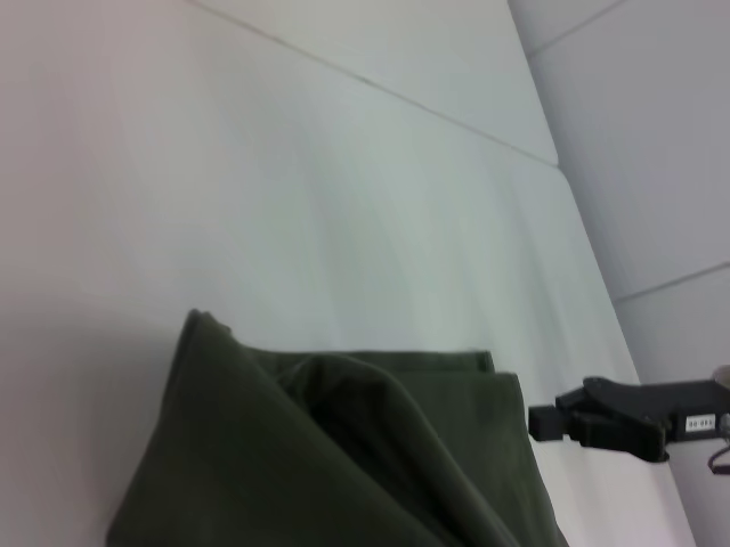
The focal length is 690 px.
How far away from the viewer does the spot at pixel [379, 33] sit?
About 0.669 metres
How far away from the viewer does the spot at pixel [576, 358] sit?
About 0.771 metres
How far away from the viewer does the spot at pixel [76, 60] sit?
About 0.368 metres
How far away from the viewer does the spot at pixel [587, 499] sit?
About 0.663 metres
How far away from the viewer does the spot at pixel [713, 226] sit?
About 0.895 metres
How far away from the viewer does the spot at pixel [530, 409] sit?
About 0.573 metres
